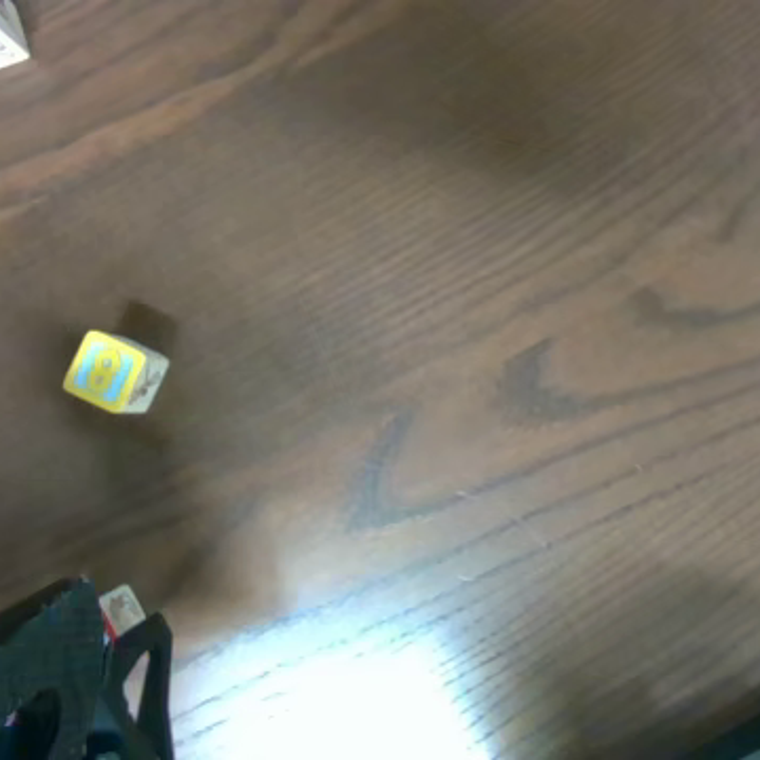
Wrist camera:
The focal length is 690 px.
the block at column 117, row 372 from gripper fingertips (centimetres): 25.7
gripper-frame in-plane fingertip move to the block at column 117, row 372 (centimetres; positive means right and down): -14.1, 5.5
